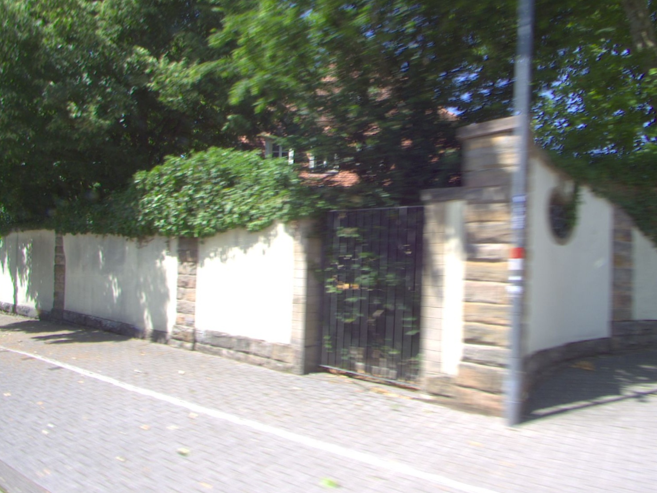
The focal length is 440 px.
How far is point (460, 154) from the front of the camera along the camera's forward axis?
19.4ft

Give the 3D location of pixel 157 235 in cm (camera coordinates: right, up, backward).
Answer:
(-317, 19, -843)

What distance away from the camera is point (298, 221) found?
6044 mm

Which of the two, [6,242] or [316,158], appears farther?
[6,242]

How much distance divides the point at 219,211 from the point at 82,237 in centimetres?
530

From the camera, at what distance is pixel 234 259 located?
694cm

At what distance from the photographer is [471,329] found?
4305 millimetres

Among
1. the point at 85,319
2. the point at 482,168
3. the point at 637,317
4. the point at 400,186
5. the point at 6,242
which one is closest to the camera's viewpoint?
the point at 482,168

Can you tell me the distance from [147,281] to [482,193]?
21.8 ft

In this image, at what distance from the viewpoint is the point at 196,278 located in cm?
752

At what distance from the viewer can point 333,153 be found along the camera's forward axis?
5906 mm

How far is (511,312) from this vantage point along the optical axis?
3864 mm

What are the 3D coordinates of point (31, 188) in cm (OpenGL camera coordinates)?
(-795, 150, -1248)

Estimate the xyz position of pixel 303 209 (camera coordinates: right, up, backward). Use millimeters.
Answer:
(-324, 467, -5860)

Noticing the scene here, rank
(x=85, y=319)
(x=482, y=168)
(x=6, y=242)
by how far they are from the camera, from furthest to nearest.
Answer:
(x=6, y=242), (x=85, y=319), (x=482, y=168)

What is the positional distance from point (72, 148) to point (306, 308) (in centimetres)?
613

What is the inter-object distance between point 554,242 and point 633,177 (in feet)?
9.50

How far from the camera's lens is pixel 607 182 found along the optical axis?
6.71 m

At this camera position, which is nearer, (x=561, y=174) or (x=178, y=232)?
(x=561, y=174)

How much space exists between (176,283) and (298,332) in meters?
3.04

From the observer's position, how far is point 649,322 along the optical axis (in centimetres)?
701

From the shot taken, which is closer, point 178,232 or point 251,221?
point 251,221

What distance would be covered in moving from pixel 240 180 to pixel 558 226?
4.75 m
